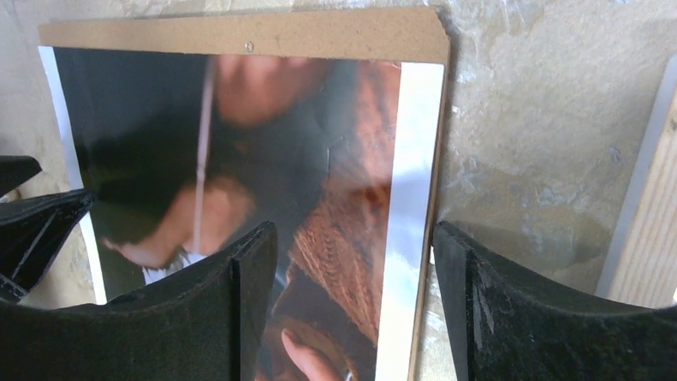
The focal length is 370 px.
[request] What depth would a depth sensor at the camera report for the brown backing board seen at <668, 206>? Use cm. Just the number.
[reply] 11.0
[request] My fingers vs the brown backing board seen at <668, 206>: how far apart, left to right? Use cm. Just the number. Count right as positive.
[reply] 9.4
